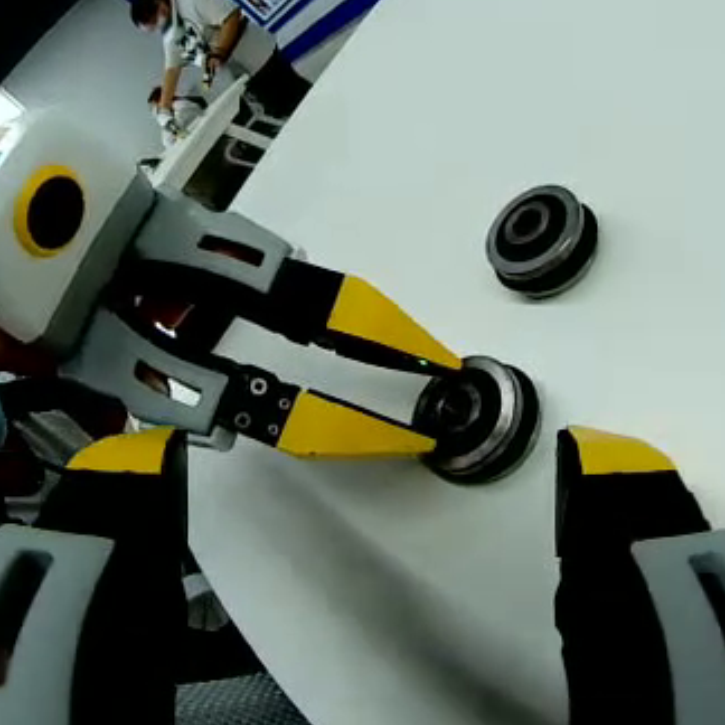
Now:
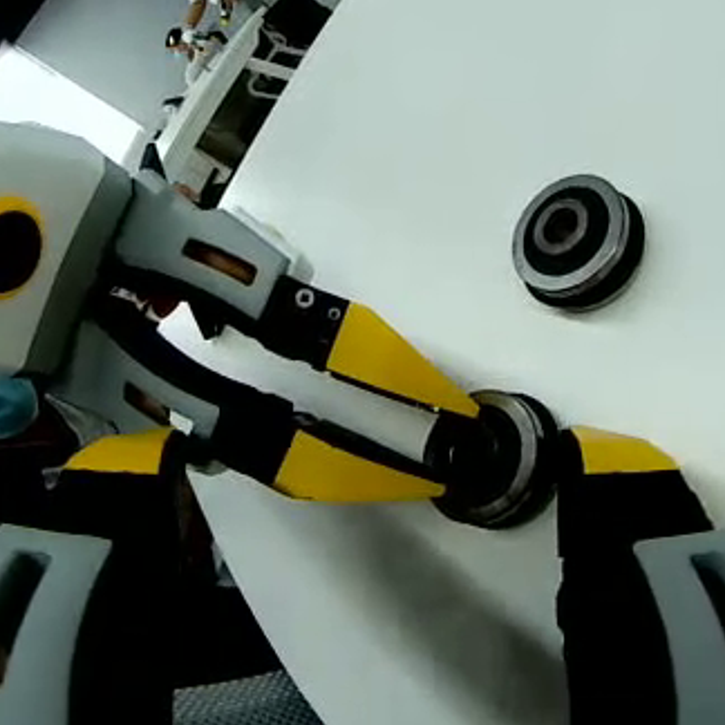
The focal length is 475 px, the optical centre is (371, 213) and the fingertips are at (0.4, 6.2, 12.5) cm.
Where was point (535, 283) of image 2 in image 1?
[503, 269]
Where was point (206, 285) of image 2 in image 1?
[220, 269]
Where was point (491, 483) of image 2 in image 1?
[475, 433]
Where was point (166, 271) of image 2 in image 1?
[183, 262]
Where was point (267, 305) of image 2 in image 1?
[274, 280]
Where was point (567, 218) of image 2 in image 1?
[532, 217]
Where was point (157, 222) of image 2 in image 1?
[176, 222]
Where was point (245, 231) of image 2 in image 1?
[252, 227]
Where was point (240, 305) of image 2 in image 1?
[250, 283]
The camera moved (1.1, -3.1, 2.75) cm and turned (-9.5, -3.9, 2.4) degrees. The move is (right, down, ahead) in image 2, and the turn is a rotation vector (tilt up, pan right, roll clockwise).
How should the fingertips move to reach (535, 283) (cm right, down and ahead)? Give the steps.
In image 1: (503, 269)
Lens distortion: small
Without the rotation = (503, 269) rotated by (9.5, 3.9, -2.4) degrees = (538, 184)
Disparity in y = 184 − 283 = -99 px
Pixels from centre = 184 − 213 = -29 px
Depth = (focal length × move down − pixels from centre × move ahead) / disparity = (475 × (-3.1) − (-29) × 2.75) / (-99) = (-1472.5 − (-79.75)) / (-99) = -1392.75 / (-99) = 14.1 cm
Right of the camera ≈ 5.1 cm
Down from the camera ≈ 2.2 cm
Offset = (right, down, depth) − fingertips = (5.1, 2.2, 14.1) − (0.4, 6.2, 12.5) = (4.7, -4.0, 1.6) cm
Between the fingers? no
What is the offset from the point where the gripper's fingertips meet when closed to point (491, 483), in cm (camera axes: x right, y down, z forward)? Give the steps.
In image 1: (475, 433)
Lens distortion: too large to triangulate
Estimated depth ≈ 11.1 cm
Right of the camera ≈ 3.3 cm
Down from the camera ≈ 7.3 cm
Offset = (right, down, depth) − fingertips = (3.3, 7.3, 11.1) − (0.4, 6.2, 12.5) = (2.9, 1.1, -1.4) cm
Between the fingers? maybe
